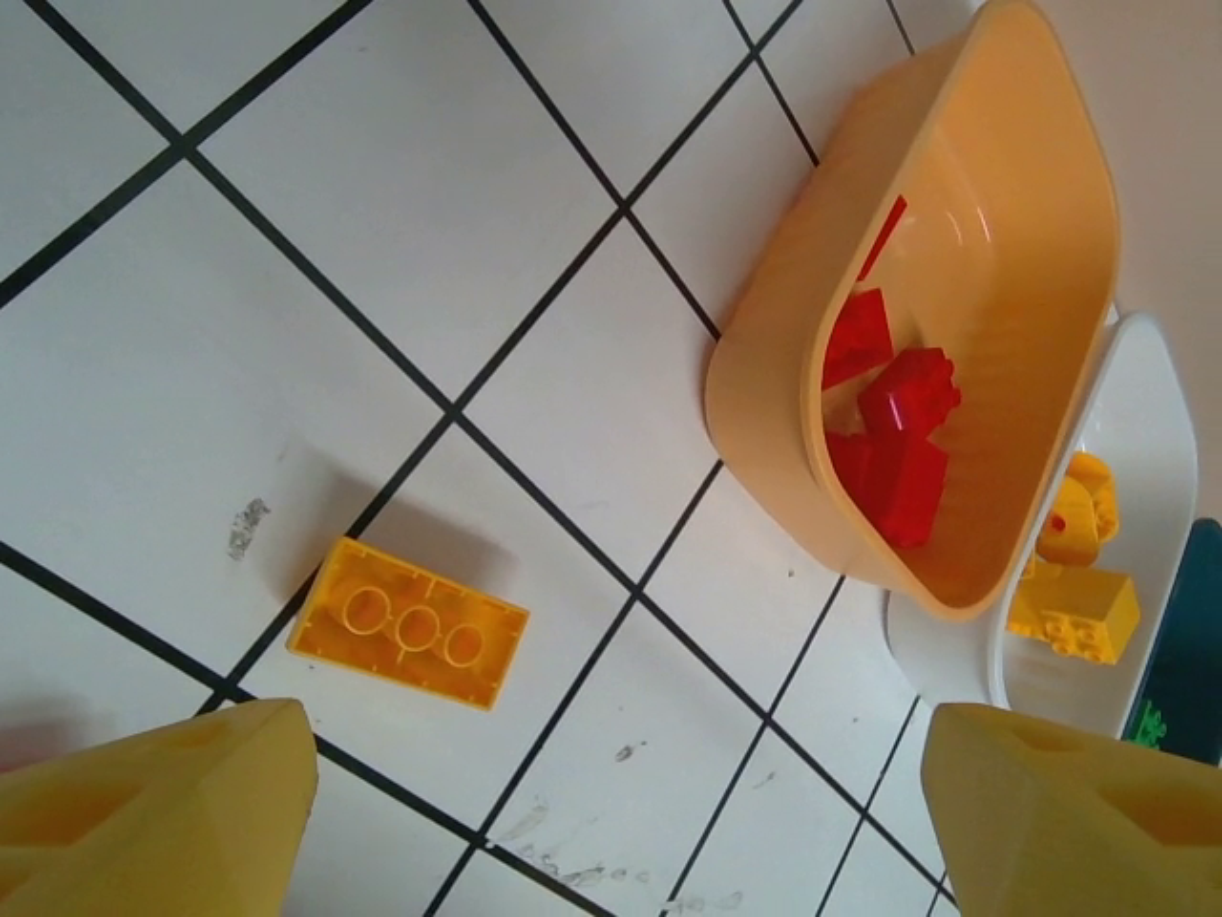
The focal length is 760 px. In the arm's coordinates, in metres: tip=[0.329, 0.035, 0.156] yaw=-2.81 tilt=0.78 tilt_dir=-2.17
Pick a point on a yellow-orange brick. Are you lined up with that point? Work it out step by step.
Yellow-orange brick: at (405, 619)
Where the gripper would land if lowered straight down: (310, 585)
Gap right in the image ≈ 0.026 m
Gap up in the image ≈ -0.013 m
Image right, in the arm's axes = (cos(yaw), sin(yaw)) = (cos(-2.81), sin(-2.81)) = (-0.946, -0.326)
Image up, in the arm's axes = (-sin(yaw), cos(yaw)) = (0.326, -0.946)
Move = gap right × image right + gap up × image up = 0.026 × (-0.946, -0.326) + (-0.013) × (0.326, -0.946) = (-0.029, 0.004) m
New position = tip + move = (0.329, 0.035) + (-0.029, 0.004) = (0.300, 0.039) m
Distance to move = √((-0.029)² + 0.004²) = 0.029 m
Lined up (within 0.02 m)? 0.029 ≥ 0.02, so no
